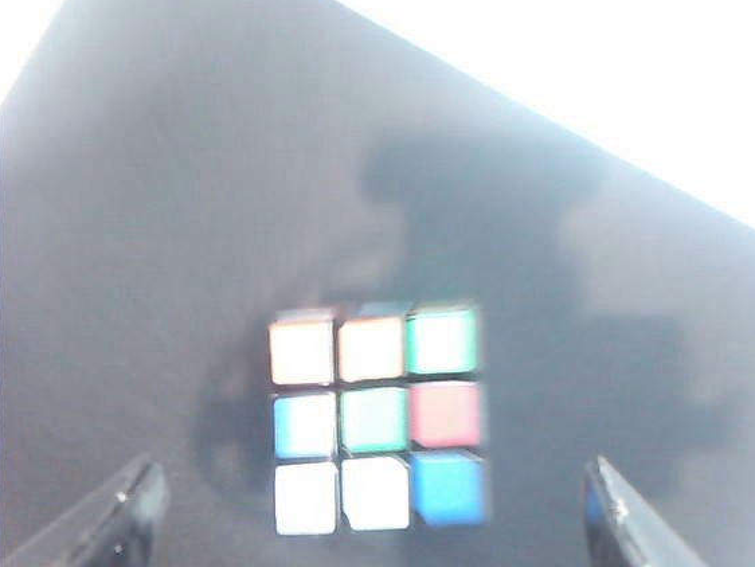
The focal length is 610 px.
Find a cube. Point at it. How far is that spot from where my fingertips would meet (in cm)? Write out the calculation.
Where the fingertips would meet: pixel (376, 480), depth ≈ 9.6 cm
Cube: pixel (374, 480), depth ≈ 16.8 cm
Ahead = object depth − fingertip depth = 16.8 − 9.6 = 7.2 cm
Right of the fingertips ≈ -0.7 cm
Down from the fingertips ≈ 2.8 cm
Total distance = √(ahead² + right² + down²) = √(7.2² + (-0.7)² + 2.8²) = 7.8 cm
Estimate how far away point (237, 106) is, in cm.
22.7
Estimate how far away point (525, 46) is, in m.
0.227
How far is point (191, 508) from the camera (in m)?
0.222
